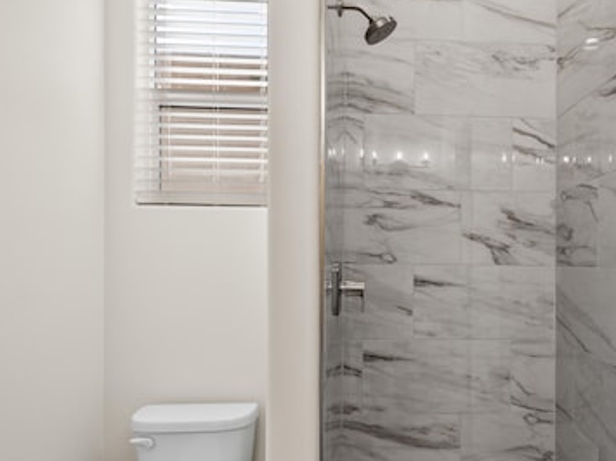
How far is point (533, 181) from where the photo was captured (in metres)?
2.08

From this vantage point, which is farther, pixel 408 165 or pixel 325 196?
pixel 408 165

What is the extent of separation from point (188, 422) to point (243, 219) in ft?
2.34

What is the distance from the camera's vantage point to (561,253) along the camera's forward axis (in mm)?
2008

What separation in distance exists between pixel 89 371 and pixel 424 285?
1.17 meters

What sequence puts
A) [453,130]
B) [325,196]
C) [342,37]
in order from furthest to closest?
[453,130], [342,37], [325,196]

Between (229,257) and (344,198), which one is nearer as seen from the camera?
(344,198)

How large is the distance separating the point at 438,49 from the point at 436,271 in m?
0.76

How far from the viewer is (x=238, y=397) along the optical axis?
227 cm

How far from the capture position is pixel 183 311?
7.58 ft

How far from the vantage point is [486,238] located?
2095mm

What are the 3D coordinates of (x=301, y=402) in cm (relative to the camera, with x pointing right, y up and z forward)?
(-1, -36, 131)

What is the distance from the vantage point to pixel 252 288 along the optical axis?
229 centimetres

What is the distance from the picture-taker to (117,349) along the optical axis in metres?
2.33

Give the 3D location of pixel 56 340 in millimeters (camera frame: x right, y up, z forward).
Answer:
(-748, -335, 2013)

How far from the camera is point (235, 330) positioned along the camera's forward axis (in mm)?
2286

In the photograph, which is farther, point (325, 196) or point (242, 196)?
point (242, 196)

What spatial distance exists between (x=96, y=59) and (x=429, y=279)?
1.38 m

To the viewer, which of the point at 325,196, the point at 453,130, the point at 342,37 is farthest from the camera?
the point at 453,130

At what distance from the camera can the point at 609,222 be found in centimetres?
159

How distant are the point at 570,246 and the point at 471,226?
13.4 inches

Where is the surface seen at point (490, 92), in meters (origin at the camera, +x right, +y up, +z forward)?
(0.63, 0.48, 2.10)

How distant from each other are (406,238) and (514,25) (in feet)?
2.70
